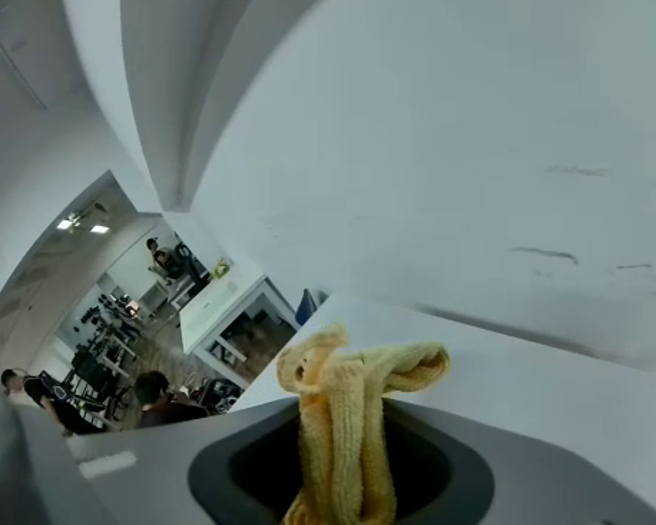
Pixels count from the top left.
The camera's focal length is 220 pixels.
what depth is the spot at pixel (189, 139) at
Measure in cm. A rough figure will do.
68 cm
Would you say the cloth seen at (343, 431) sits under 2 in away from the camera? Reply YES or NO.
NO
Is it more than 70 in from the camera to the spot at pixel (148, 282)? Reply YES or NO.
YES
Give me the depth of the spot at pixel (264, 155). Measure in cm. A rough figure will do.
46 cm
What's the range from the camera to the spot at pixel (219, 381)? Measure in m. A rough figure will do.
1.64 m
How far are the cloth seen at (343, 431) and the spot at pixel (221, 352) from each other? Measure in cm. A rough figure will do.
250 cm
